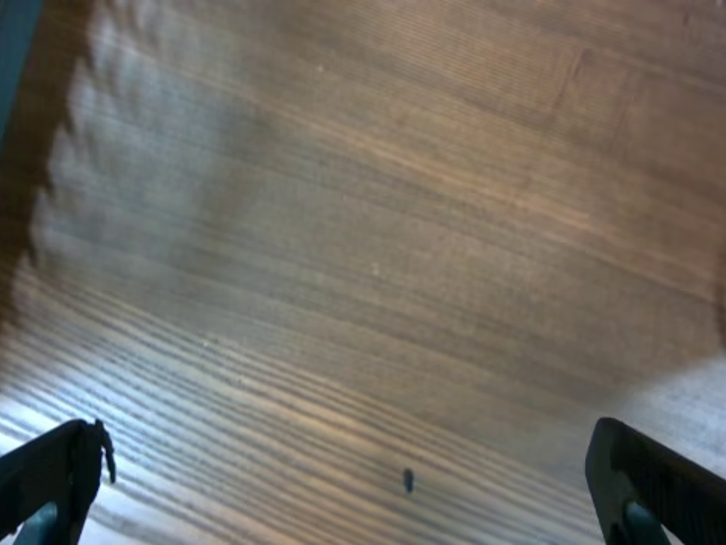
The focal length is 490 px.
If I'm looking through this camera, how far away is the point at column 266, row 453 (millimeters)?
273 millimeters.
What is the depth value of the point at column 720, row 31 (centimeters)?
27.3 centimeters.
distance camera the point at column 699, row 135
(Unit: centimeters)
27.4 centimeters.
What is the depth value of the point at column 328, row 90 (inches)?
10.5 inches.
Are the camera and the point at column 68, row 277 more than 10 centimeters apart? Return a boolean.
True
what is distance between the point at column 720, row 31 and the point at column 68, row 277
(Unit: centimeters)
38.3 centimeters.
